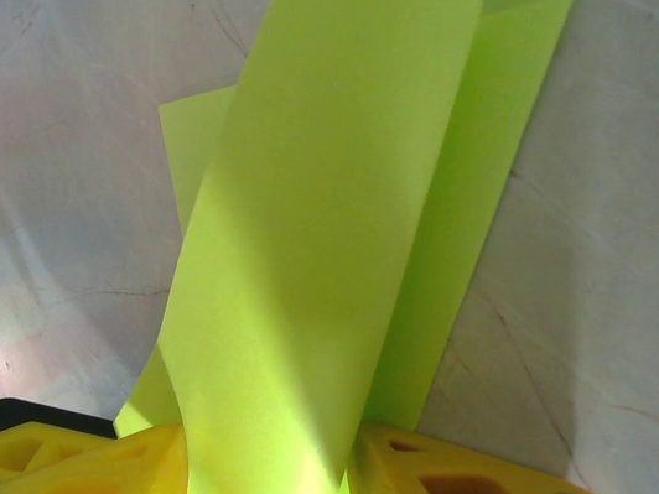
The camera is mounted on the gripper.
[request] Homework: given the wrist camera view, must the robot's hand move up or down to point directly at the lime-green paper sheet at pixel (518,29)?
[reply] Up
[request] How far to the side of the end effector does the lime-green paper sheet at pixel (518,29) lie?
[reply] 2.8 cm to the right
